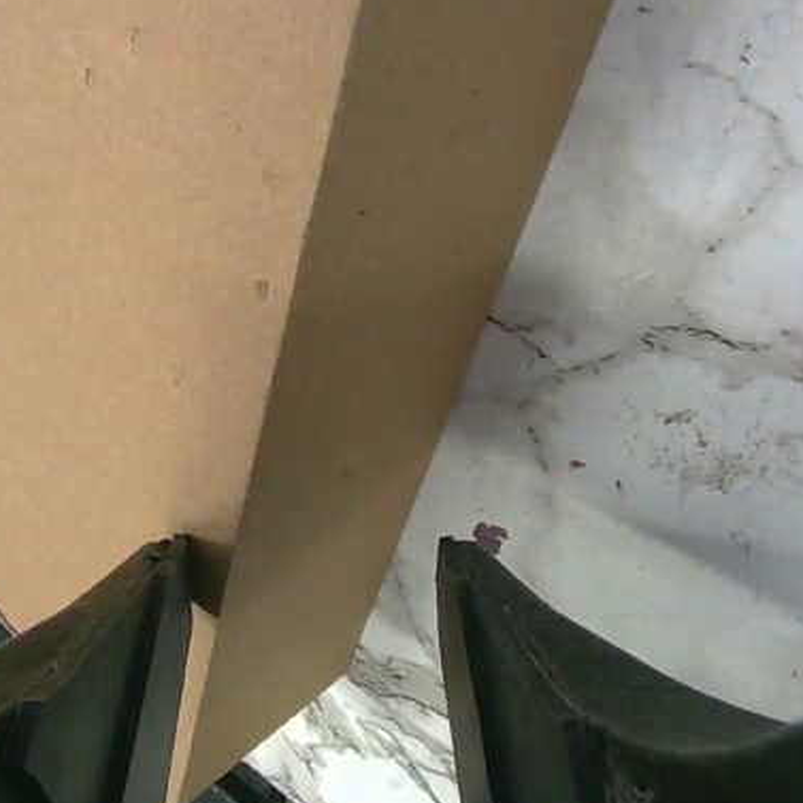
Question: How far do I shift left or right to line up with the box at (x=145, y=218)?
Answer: 2.4 cm left

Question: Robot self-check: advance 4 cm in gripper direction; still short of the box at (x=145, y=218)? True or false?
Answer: False

